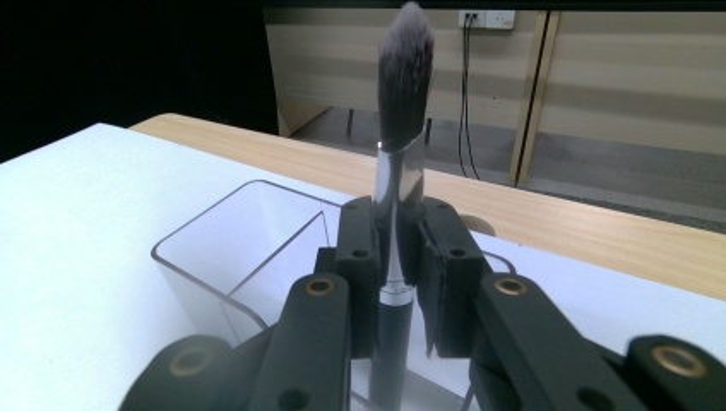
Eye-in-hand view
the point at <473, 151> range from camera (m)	1.607
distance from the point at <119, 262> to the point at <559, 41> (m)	1.282
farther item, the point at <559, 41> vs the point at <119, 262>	point at <559, 41>
